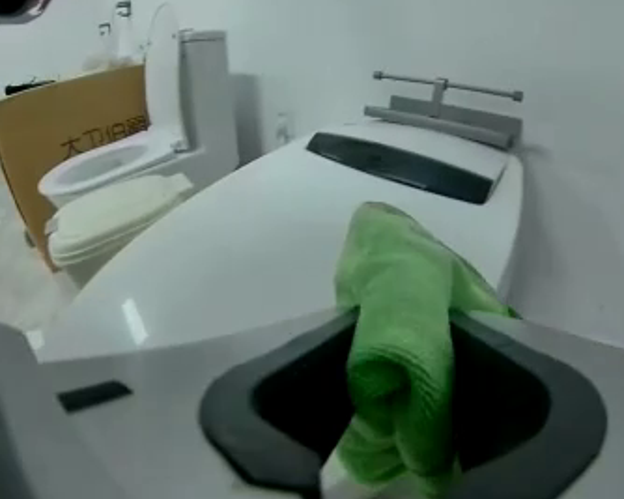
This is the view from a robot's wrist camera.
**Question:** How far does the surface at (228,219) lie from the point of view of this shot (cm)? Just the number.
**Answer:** 34.8

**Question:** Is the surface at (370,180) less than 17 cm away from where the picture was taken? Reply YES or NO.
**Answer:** NO

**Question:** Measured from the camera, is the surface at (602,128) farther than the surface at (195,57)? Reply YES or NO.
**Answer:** NO

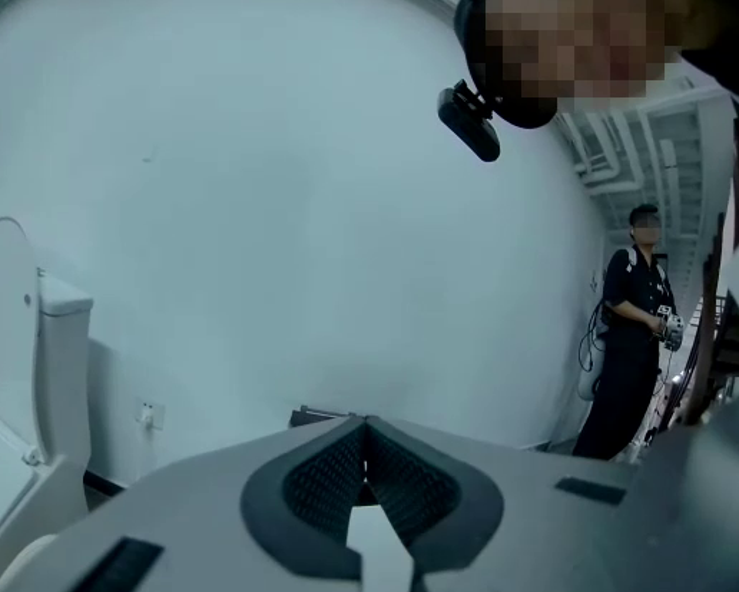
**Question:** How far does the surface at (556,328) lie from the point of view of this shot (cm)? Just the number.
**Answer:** 105.2

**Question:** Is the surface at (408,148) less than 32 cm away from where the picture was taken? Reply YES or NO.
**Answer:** NO

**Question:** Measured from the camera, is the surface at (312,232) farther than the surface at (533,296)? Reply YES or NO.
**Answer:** NO

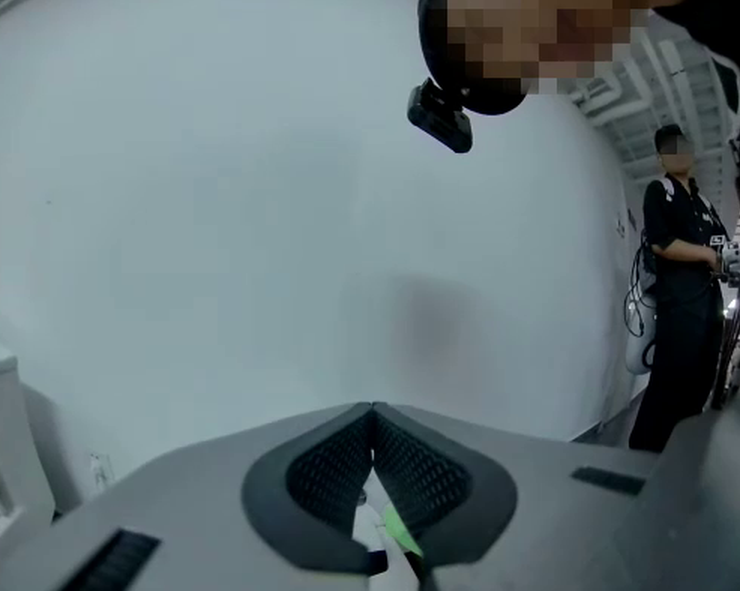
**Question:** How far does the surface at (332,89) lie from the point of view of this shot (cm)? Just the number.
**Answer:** 42.8

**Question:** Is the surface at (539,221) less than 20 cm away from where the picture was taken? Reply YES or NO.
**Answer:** NO

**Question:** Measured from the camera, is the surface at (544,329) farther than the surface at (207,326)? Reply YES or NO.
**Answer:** YES

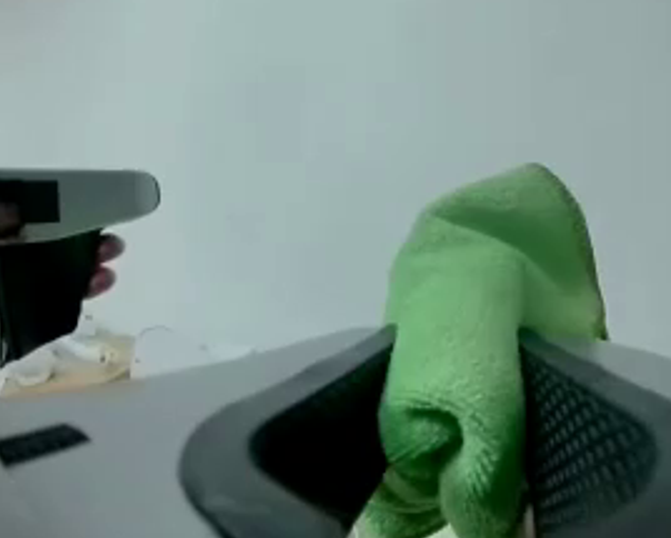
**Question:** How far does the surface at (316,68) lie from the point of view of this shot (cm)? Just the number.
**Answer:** 88.1

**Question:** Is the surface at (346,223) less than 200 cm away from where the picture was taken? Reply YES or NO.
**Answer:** YES

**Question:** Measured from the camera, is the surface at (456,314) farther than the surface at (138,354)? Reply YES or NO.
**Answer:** NO

